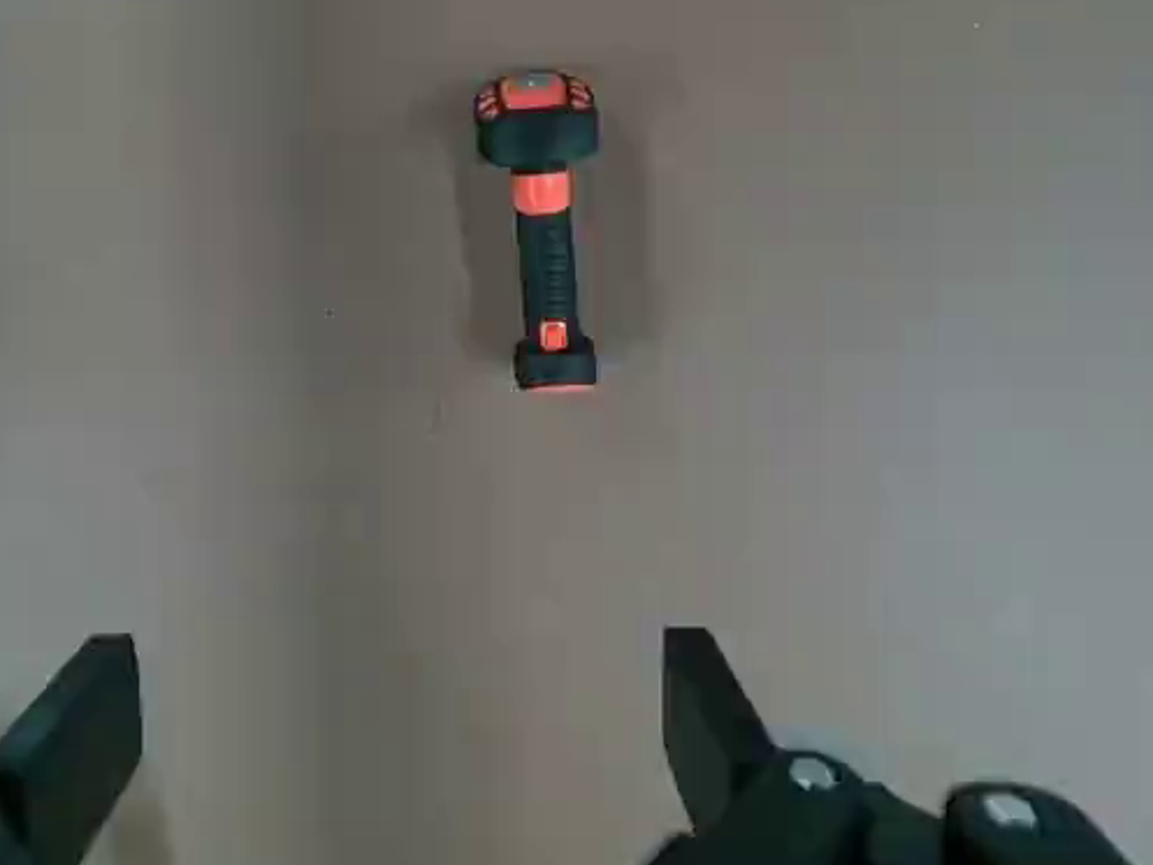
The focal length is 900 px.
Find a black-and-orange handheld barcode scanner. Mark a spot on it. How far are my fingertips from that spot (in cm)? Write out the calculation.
Where the fingertips would meet: pixel (408, 636), depth ≈ 15.6 cm
Black-and-orange handheld barcode scanner: pixel (534, 119), depth ≈ 48.8 cm
Ahead = object depth − fingertip depth = 48.8 − 15.6 = 33.2 cm
Right of the fingertips ≈ 5.0 cm
Down from the fingertips ≈ -16.5 cm
Distance = √(ahead² + right² + down²) = √(33.2² + 5.0² + (-16.5)²) = 37.4 cm
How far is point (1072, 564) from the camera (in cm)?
55.4
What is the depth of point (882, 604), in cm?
56.5
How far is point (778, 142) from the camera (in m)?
0.55
